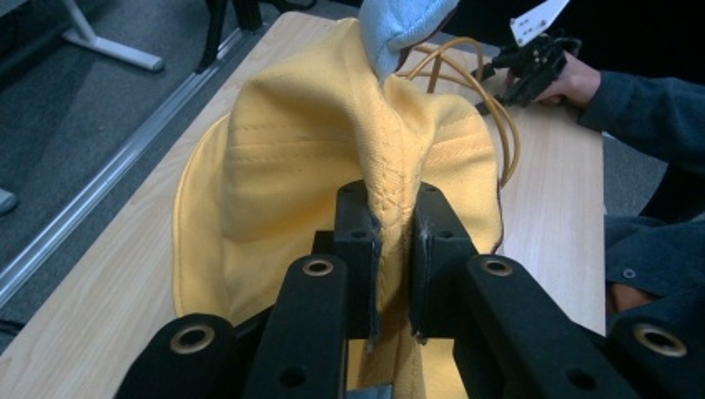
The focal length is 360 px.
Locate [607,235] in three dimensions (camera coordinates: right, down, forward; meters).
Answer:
(0.366, 0.051, 0.515)

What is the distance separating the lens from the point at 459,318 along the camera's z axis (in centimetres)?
7.9

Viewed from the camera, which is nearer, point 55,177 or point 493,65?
point 493,65

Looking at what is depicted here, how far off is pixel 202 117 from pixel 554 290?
0.54m

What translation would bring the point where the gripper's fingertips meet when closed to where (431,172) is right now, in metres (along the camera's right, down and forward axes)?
(0.021, -0.018, 0.027)

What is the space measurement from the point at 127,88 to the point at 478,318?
1.74 meters

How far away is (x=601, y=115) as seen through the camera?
1.761ft

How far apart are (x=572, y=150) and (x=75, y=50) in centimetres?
194.0

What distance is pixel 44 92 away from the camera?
1.43m

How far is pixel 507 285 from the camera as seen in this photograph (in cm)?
6.7

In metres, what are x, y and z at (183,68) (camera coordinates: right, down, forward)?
(-0.717, -0.555, 1.523)

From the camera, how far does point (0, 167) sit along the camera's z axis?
1.24 m

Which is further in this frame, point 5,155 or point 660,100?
point 5,155

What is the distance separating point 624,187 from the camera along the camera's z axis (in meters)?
1.28

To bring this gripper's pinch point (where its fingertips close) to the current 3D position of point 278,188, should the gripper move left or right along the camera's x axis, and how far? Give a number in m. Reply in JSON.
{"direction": "left", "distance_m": 0.040}

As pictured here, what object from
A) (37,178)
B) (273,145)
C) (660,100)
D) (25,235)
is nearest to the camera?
(273,145)

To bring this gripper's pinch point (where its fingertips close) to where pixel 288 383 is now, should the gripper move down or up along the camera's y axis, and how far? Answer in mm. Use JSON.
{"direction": "down", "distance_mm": 18}

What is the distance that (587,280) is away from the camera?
43.4 cm

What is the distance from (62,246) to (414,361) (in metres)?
1.35

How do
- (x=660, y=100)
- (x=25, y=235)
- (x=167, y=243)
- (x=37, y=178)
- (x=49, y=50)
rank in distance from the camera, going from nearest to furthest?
(x=167, y=243) → (x=660, y=100) → (x=25, y=235) → (x=37, y=178) → (x=49, y=50)

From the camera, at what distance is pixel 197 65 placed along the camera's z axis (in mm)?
1525

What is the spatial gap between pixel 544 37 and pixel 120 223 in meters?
0.61

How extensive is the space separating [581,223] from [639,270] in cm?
8.7

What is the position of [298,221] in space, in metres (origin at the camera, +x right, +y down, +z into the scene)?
(-0.023, 0.009, 0.154)

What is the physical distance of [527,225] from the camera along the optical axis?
0.47 meters

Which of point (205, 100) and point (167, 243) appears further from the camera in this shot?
point (205, 100)

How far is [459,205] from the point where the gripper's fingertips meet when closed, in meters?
0.04
